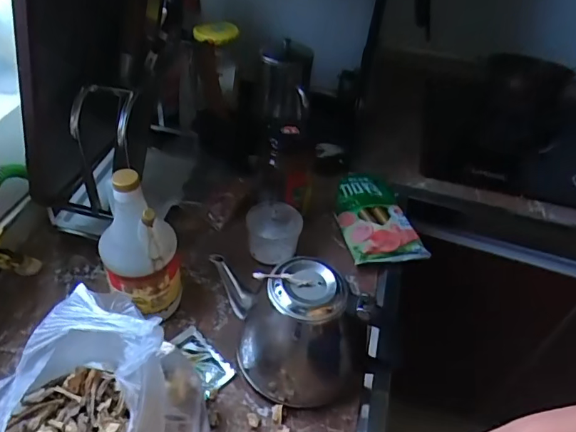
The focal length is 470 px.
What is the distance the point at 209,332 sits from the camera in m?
0.602

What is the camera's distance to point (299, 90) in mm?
817

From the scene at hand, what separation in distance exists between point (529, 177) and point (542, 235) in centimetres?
26.0

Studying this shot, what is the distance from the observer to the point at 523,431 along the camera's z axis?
0.335 m

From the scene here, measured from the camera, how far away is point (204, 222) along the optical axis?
729mm

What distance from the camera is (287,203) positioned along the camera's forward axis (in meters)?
0.710

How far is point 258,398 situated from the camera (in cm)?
53.7

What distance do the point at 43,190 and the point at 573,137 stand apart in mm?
1025

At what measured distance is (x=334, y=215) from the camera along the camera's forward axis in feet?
2.563

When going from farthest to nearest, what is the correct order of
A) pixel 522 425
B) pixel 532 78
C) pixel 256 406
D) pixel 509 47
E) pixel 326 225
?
1. pixel 509 47
2. pixel 532 78
3. pixel 326 225
4. pixel 256 406
5. pixel 522 425

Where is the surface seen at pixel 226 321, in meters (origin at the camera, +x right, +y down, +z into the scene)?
(-0.083, 0.140, 0.619)

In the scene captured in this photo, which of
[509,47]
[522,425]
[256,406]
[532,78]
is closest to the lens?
[522,425]

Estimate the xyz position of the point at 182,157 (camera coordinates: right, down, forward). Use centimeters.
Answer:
(-18.6, -10.3, 80.9)

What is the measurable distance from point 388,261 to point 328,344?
20.1cm

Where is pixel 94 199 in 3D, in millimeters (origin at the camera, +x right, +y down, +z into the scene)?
(-262, -23, 619)

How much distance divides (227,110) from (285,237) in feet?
0.901

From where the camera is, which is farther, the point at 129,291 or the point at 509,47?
the point at 509,47

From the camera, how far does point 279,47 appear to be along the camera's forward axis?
784mm

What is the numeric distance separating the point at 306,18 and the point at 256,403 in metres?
0.588

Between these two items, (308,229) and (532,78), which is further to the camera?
(532,78)

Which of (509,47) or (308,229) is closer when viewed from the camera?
(308,229)

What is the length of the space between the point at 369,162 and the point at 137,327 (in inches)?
24.45

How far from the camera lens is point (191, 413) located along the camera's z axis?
478 millimetres
